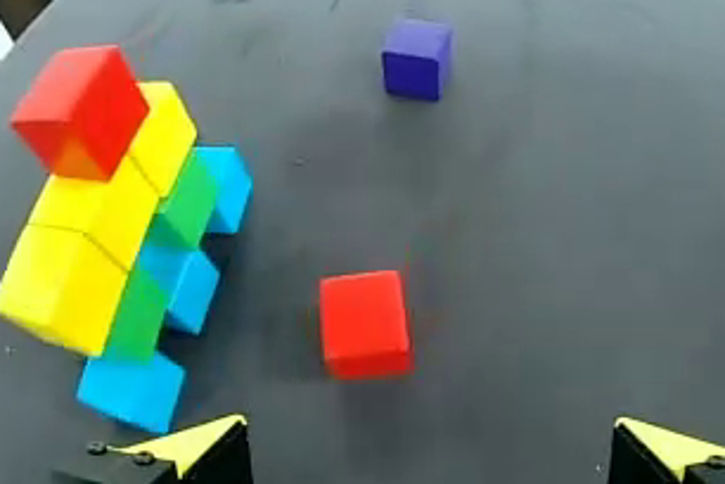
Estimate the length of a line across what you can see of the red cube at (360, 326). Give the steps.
True span ≈ 2.9 cm
Edge pixels: (323, 331), (405, 321)
Apparent span = sqrt((405 - 323)^2 + (331 - 321)^2) = 83 px
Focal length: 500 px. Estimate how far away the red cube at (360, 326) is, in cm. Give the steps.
Distance from the camera = focal length * true span / apparent span = 500 * 2.9 / 83 = 17.5 cm
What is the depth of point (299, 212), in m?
0.230
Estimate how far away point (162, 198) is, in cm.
15.9
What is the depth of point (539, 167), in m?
0.240
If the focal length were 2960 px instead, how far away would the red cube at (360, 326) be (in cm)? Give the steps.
Distance from the camera = focal length * true span / apparent span = 2960 * 2.9 / 83 = 103.4 cm
